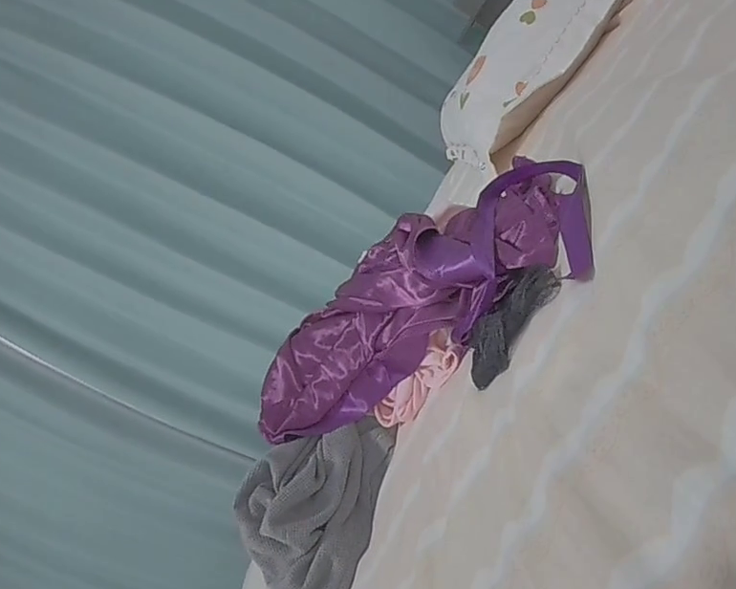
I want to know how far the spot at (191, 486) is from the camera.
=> 190.7cm
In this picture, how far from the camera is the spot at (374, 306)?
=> 45.7cm
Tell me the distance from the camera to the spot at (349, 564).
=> 40.8cm
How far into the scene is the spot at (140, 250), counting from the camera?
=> 167.5cm
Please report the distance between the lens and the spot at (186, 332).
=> 174.5cm
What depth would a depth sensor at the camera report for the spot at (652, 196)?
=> 23.3cm
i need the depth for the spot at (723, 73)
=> 22.9cm
